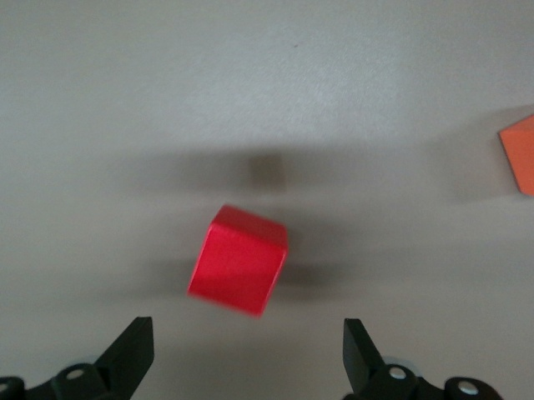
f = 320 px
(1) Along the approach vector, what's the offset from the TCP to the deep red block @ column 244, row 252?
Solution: That'd be 3.7 centimetres.
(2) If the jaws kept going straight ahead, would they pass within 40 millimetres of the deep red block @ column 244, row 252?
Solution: yes
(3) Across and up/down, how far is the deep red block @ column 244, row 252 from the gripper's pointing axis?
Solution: Shift 0.5 centimetres left and 2.9 centimetres up.
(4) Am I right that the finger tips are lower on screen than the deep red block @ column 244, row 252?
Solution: Yes.
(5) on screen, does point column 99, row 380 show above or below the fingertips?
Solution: In the photo, point column 99, row 380 is below the fingertips.
